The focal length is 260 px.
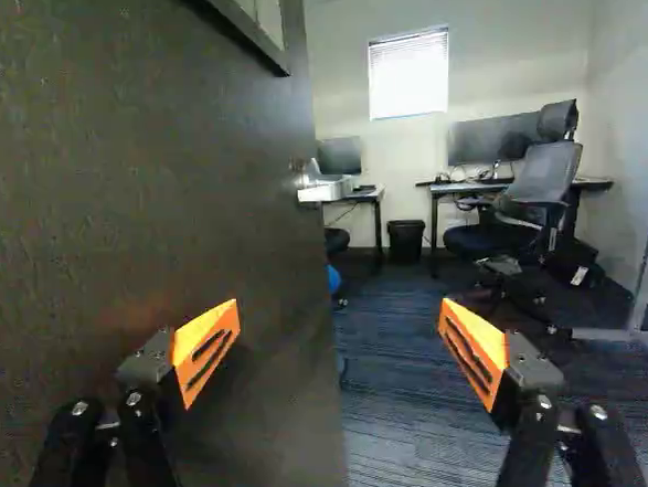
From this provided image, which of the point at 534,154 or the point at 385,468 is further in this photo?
the point at 534,154

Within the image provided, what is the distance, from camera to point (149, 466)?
0.082m

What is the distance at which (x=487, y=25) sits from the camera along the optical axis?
6.914 feet

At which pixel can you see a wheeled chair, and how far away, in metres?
[544, 187], 1.411 metres

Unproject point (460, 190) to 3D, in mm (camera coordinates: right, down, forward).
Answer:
(1108, -429, 2079)

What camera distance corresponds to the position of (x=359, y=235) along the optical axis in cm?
300.3

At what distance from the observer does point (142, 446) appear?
0.289 feet

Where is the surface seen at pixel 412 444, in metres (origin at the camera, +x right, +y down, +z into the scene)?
(0.329, 0.751, 0.944)

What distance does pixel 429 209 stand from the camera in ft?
8.735

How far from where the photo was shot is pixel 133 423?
96 millimetres

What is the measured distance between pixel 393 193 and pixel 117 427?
2820mm

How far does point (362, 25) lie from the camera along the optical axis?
2397mm

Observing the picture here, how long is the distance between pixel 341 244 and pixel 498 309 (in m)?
1.130

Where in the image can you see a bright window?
(410, 75)

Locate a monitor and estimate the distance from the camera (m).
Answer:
[479, 140], 2.247 m

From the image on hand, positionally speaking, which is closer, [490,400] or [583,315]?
[490,400]

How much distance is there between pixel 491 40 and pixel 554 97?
0.716 meters

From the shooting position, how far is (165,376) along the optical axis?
0.374ft

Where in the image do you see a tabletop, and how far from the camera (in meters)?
[596,186], 1.757 meters

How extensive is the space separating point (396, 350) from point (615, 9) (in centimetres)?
273.5

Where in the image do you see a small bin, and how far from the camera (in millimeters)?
(406, 241), 2575 millimeters

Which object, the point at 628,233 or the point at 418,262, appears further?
the point at 418,262
